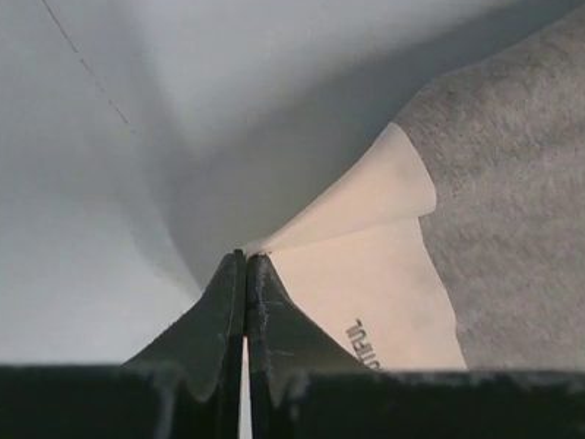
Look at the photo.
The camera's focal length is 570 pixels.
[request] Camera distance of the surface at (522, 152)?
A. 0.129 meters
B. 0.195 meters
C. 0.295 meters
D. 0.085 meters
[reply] B.
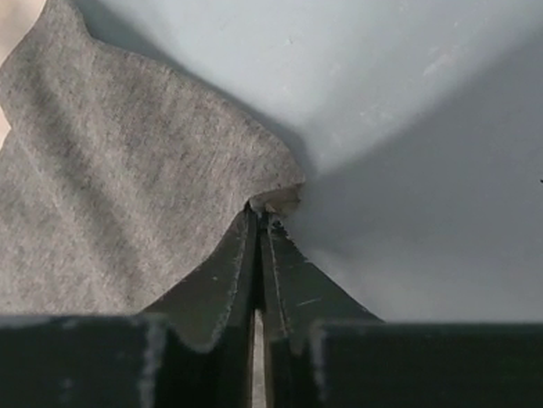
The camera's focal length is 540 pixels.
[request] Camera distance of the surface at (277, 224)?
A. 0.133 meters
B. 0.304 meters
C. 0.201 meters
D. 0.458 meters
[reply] A.
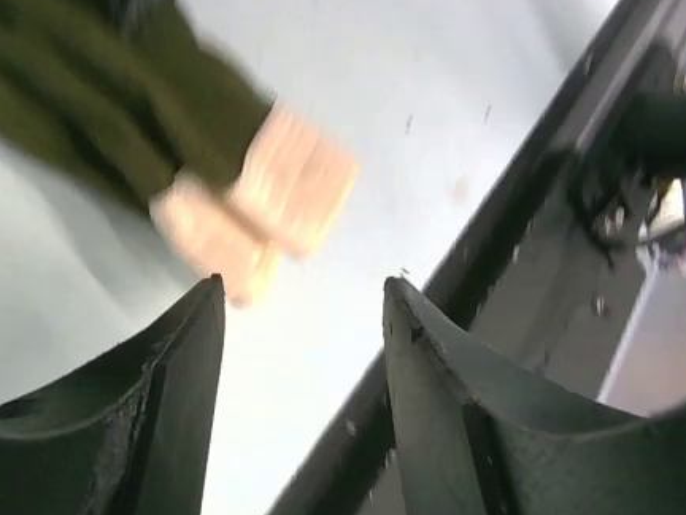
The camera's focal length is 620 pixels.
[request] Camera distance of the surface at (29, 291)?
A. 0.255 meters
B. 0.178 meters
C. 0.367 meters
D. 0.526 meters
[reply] B.
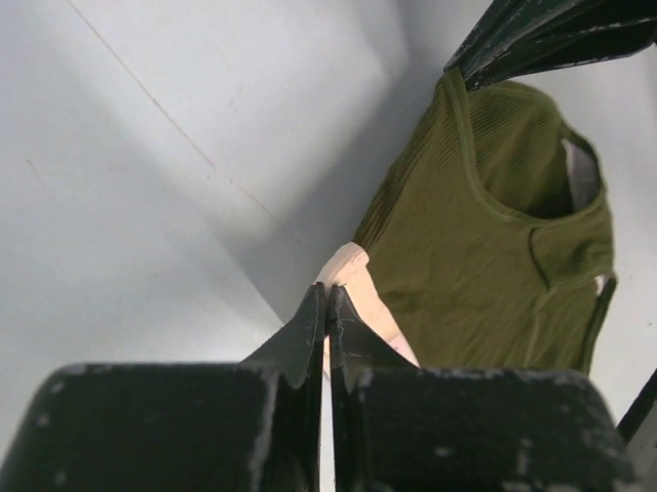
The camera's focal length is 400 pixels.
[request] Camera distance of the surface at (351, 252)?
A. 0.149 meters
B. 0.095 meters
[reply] A.
